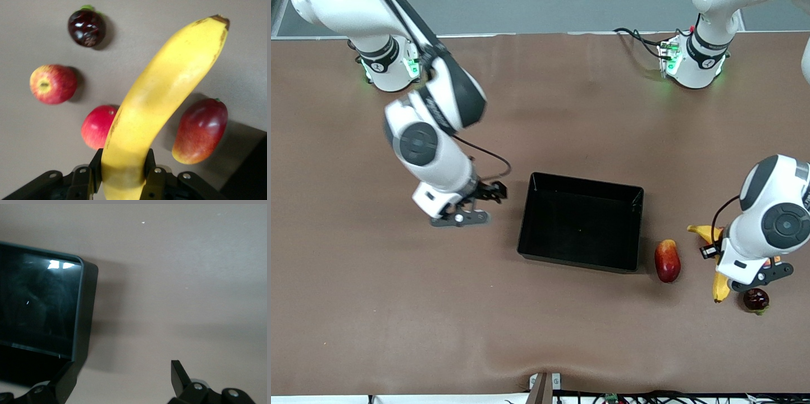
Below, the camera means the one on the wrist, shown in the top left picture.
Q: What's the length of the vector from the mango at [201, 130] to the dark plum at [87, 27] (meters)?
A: Around 0.232 meters.
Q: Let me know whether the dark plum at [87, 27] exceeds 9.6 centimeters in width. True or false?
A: false
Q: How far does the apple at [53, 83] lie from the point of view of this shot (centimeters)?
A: Estimated at 27.0 centimeters.
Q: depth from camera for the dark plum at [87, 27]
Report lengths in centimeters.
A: It's about 24.9 centimeters away.
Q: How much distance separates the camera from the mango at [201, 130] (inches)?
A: Approximately 9.3 inches.
